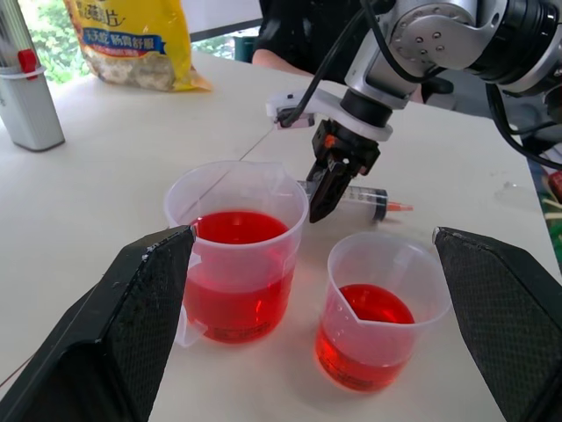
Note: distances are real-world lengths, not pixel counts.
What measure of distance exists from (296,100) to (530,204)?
13.82 inches

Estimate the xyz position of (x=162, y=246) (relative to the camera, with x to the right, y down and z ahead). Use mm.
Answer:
(-27, 7, 78)

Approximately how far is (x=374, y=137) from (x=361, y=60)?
6.6 centimetres

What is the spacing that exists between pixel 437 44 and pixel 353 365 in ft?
0.742

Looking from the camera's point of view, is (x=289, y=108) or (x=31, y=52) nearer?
(x=289, y=108)

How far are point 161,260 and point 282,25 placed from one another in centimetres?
113.1

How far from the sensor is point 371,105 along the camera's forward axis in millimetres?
294

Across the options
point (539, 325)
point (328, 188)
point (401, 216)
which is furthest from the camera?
point (401, 216)

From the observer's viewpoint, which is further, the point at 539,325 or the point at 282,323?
the point at 282,323

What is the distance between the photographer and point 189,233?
0.317ft

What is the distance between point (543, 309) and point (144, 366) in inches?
2.91

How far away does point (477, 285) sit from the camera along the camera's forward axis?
7.9 cm

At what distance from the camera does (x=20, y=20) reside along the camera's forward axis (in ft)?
1.185

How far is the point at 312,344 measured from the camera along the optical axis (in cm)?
26.2

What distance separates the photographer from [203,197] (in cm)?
26.0

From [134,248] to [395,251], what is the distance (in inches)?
7.86

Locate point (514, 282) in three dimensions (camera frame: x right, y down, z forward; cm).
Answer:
(4.5, 1.3, 6.6)

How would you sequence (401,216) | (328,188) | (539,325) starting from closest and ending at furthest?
(539,325) < (328,188) < (401,216)

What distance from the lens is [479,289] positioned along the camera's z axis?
7.8 cm

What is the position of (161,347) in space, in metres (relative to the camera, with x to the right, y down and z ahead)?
(-0.026, 0.029, 0.074)

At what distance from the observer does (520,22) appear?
0.226m

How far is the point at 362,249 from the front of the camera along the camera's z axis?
9.54 inches

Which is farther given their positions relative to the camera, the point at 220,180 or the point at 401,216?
the point at 401,216
